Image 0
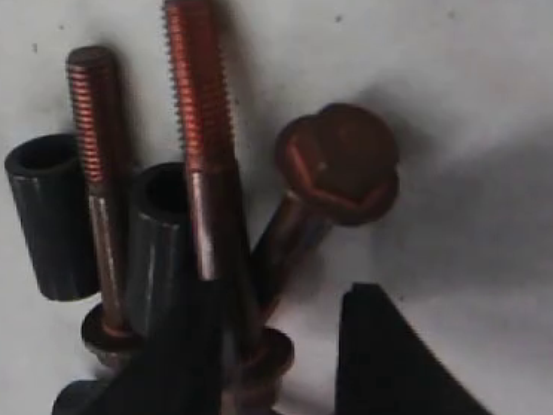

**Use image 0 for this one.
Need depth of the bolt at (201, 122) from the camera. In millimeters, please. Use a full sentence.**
Looking through the camera, the bolt at (201, 122) is about 117 millimeters away.

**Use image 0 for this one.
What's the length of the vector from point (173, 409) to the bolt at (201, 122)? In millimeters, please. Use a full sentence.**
The bolt at (201, 122) lies at a distance from point (173, 409) of about 49 millimeters.

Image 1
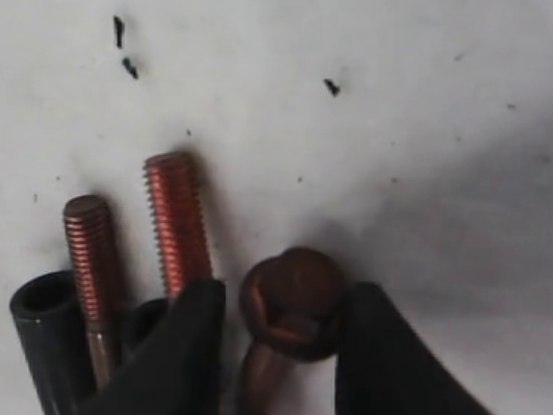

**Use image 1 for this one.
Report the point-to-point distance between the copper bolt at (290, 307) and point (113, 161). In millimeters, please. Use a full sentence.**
Going straight from the copper bolt at (290, 307) to point (113, 161) covers 52 millimeters.

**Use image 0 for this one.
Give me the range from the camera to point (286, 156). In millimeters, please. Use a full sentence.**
Point (286, 156) is at a depth of 112 millimeters.

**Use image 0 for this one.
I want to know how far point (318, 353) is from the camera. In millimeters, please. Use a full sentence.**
Point (318, 353) appears at a camera distance of 153 millimeters.

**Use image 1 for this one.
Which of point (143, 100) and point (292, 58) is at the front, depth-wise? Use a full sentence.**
Of point (292, 58) and point (143, 100), the one nearer the lens is point (292, 58).

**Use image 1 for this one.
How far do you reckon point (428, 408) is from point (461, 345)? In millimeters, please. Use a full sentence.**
The direct distance between point (428, 408) and point (461, 345) works out to 43 millimeters.

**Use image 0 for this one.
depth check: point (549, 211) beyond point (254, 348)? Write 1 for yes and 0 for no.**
0

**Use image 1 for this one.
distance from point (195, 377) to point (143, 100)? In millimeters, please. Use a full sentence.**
The 3D distance between point (195, 377) and point (143, 100) comes to 63 millimeters.

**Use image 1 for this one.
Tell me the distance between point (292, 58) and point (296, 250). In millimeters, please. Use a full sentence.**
The direct distance between point (292, 58) and point (296, 250) works out to 35 millimeters.

